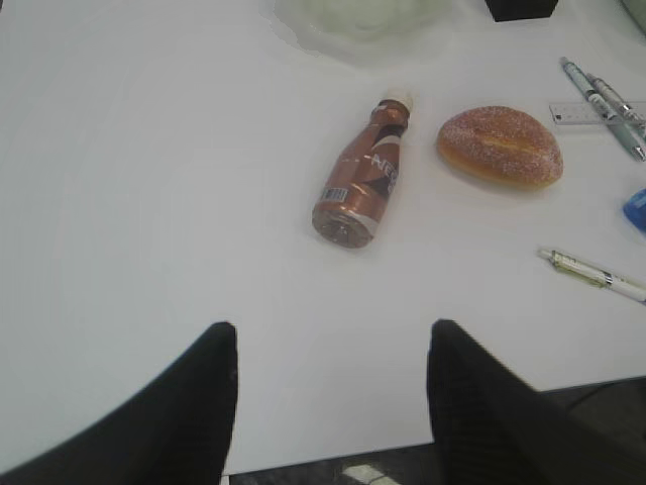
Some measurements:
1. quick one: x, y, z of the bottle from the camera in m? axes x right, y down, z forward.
(0.034, -0.037, 0.417)
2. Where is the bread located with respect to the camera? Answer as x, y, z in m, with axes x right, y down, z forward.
(0.158, -0.070, 0.442)
